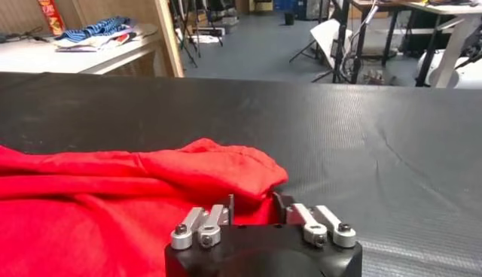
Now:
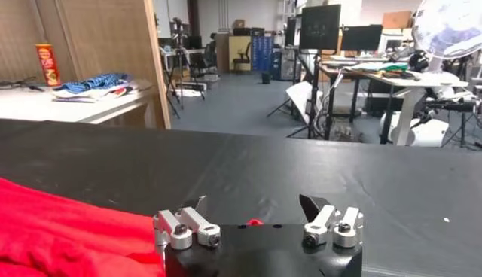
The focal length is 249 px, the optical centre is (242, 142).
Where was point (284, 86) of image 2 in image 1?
[309, 26]
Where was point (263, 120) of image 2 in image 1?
[285, 66]
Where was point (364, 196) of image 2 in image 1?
[386, 152]
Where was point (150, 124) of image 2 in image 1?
[160, 73]
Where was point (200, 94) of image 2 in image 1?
[218, 40]
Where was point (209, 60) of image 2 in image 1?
[227, 1]
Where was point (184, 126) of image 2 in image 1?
[201, 75]
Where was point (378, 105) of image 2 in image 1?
[418, 43]
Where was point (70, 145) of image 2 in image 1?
[63, 98]
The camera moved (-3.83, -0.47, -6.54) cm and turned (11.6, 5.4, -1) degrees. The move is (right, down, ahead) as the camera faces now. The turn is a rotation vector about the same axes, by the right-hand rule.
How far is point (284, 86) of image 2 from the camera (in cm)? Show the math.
Match in image 1: (309, 26)
Lens distortion: small
Without the rotation = (309, 26) rotated by (-11.6, -5.4, 1) degrees = (282, 85)
Shift in x = 282 − 284 = -2 px, too small to triangulate
Depth by eye ≈ 539.3 cm
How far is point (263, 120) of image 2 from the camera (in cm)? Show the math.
Match in image 1: (285, 66)
Lens distortion: small
Without the rotation = (285, 66) rotated by (-11.6, -5.4, 1) degrees = (261, 120)
Shift in x = 261 − 263 = -2 px, too small to triangulate
Depth by eye ≈ 326.2 cm
